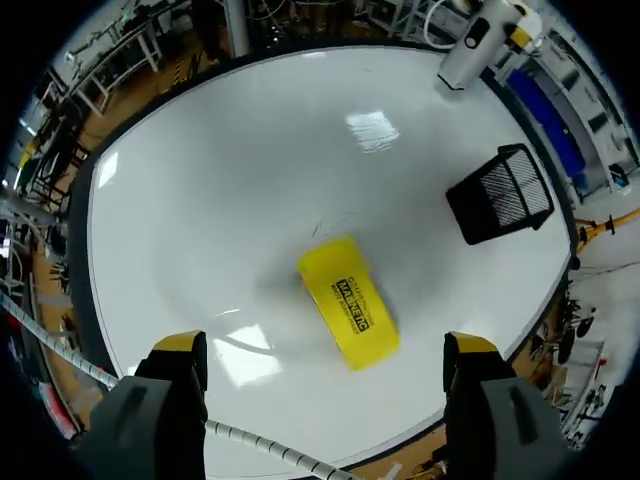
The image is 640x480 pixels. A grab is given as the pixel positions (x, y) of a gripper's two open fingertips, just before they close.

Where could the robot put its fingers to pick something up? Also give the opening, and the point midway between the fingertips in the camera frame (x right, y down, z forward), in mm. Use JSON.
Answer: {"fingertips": [[311, 322], [382, 286]], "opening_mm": 70, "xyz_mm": [20, 52, 178]}

